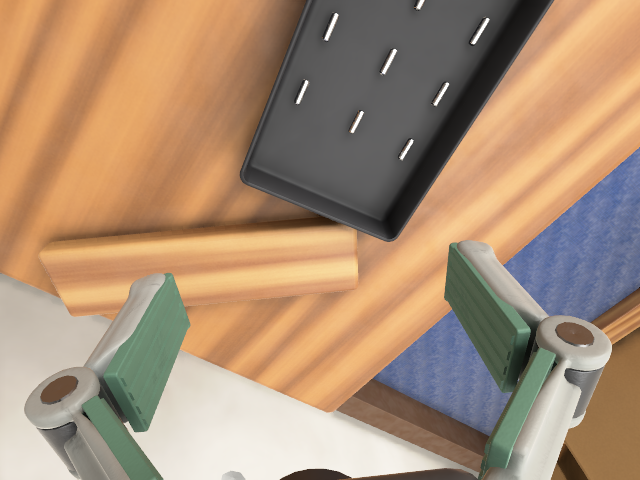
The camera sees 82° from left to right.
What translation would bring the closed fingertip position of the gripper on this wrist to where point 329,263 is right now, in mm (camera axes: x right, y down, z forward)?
(10, 4, 180)

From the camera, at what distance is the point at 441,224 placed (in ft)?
1.075

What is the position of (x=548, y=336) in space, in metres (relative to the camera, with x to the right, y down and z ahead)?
(0.054, 0.023, 0.088)

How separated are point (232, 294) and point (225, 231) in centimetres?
6.0

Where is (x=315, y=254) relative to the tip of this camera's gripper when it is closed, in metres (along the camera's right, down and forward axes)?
(-0.002, -0.004, 0.174)

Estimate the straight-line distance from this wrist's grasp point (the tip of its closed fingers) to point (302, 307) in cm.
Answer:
23.7

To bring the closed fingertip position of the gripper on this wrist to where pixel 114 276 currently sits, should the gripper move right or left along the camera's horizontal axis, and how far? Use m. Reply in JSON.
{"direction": "left", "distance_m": 0.170}

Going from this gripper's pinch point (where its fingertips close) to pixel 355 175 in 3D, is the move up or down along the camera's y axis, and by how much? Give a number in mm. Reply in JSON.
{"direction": "up", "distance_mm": 68}

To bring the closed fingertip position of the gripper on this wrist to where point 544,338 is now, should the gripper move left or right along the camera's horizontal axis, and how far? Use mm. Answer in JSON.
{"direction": "right", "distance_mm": 55}

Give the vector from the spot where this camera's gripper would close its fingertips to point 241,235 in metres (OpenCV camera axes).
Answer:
(-0.061, -0.020, 0.163)

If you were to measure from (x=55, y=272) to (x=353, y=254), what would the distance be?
9.71 inches

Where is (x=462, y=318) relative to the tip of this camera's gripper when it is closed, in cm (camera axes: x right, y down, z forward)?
(5.0, 1.0, -1.2)

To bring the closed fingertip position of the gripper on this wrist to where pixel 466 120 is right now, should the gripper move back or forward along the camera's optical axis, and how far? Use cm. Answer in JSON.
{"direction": "forward", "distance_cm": 11.7}

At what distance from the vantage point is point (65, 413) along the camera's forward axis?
8.2 centimetres

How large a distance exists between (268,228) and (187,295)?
0.317ft

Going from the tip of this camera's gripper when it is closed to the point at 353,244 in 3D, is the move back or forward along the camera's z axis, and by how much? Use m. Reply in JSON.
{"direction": "forward", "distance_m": 0.172}

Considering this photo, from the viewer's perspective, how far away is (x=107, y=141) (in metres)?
0.275

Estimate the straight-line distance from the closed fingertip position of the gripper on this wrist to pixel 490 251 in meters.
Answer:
0.061

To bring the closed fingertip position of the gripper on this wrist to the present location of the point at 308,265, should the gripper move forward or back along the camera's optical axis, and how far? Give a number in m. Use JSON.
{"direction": "forward", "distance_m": 0.180}

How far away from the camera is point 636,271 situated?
1210 millimetres
